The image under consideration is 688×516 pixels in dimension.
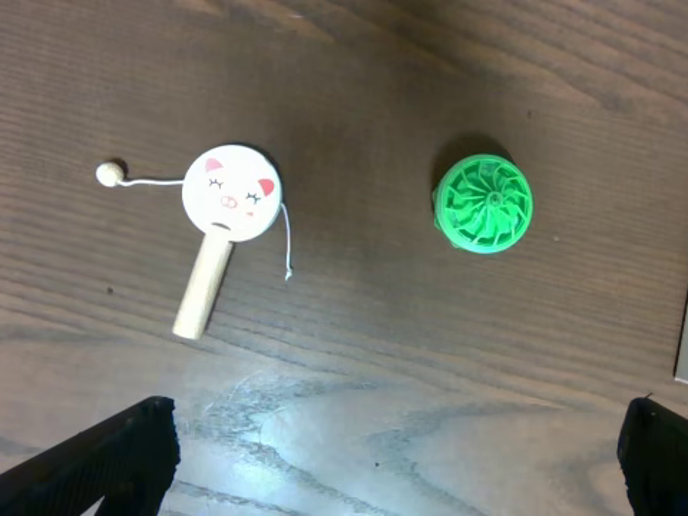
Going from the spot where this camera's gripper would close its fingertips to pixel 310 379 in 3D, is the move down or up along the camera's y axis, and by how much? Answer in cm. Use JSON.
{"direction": "down", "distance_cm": 3.3}

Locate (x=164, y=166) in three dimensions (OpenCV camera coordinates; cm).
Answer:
(-9.5, -4.8, 25.7)

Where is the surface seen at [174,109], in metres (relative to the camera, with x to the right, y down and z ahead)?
(-0.089, -0.079, 0.257)

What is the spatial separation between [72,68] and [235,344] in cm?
16.7

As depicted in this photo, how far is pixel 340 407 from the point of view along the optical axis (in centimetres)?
26.0

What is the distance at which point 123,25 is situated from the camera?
0.840 feet

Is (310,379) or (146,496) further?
(310,379)

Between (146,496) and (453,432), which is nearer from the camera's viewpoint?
(146,496)

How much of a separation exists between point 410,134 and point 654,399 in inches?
8.59

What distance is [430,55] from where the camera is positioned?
0.853 ft

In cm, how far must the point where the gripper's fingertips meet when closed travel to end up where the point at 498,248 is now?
16.7

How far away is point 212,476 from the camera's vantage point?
10.21 inches

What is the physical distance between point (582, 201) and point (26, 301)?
1.016 ft

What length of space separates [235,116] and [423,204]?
0.113 meters

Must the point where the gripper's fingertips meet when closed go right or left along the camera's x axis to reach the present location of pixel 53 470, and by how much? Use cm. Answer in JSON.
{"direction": "left", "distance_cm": 5.0}

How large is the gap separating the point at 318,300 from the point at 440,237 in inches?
3.03

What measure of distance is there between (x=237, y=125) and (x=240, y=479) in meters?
0.192

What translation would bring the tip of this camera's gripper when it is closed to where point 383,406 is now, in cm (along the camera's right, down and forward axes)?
(1.4, 5.0, 16.6)

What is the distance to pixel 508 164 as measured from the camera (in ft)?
0.777

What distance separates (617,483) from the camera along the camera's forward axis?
265 millimetres

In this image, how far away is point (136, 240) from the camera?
25.7 cm

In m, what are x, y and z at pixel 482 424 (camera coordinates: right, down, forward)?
(0.080, 0.097, 0.263)

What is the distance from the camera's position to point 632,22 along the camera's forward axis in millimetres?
262

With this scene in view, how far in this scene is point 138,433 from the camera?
3.43 inches
